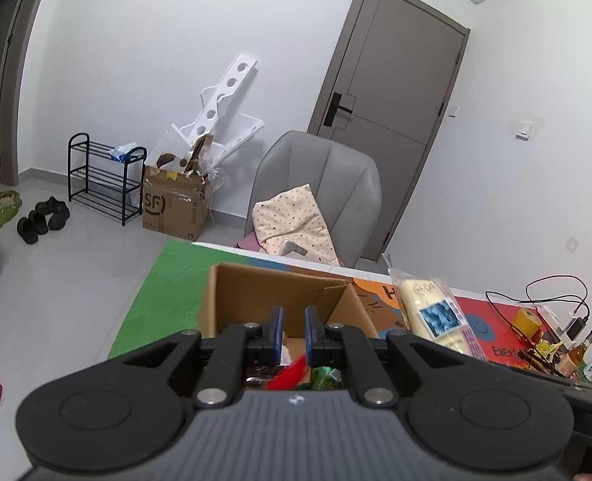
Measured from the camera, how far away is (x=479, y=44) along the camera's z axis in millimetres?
1307

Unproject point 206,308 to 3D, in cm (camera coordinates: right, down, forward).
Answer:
(-8.0, 6.1, 24.0)

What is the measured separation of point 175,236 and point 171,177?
402mm

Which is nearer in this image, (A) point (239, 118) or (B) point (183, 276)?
(B) point (183, 276)

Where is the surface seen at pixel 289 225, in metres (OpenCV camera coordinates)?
(-0.024, -0.053, 1.015)

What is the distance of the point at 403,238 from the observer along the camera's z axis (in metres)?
2.00

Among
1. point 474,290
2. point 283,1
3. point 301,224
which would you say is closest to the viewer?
point 301,224

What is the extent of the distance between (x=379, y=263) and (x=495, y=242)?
3.762ft

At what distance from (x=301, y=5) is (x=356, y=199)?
139.8cm

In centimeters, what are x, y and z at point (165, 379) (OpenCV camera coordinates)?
(-3.4, 3.6, 6.2)

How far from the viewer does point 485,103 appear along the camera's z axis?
4.220 feet

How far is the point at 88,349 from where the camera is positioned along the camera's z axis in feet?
2.93

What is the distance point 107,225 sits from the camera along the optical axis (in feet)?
5.31

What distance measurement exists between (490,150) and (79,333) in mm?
2223

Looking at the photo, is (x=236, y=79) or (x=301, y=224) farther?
(x=236, y=79)

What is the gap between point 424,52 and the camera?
5.012 ft

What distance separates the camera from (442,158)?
5.559ft

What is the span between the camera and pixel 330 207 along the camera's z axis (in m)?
1.09

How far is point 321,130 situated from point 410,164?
70.4cm

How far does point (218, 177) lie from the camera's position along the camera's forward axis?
1.68 m

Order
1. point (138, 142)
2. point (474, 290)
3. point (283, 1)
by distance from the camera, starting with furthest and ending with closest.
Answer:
point (138, 142)
point (283, 1)
point (474, 290)

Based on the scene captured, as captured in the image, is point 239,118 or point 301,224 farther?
point 239,118

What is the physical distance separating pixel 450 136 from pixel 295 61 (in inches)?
44.50
